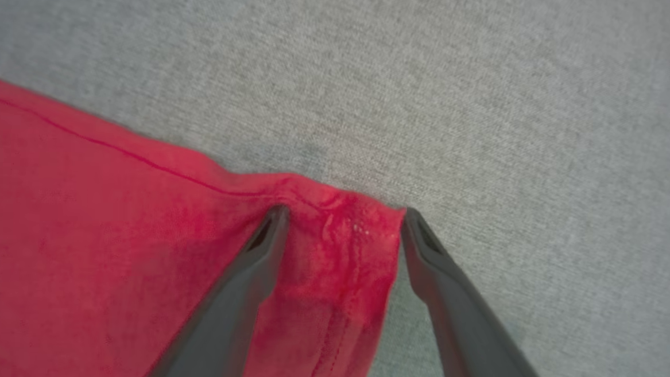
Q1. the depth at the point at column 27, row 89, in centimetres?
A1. Somewhere near 8.4cm.

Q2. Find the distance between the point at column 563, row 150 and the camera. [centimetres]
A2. Somewhere near 11.3cm.

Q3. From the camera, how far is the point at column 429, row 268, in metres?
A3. Roughly 0.078m from the viewpoint.

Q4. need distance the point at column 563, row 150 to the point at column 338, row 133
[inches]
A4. Best guess: 3.7in.

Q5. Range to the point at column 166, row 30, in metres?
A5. 0.090m from the camera.

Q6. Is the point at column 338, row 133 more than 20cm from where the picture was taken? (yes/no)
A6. no

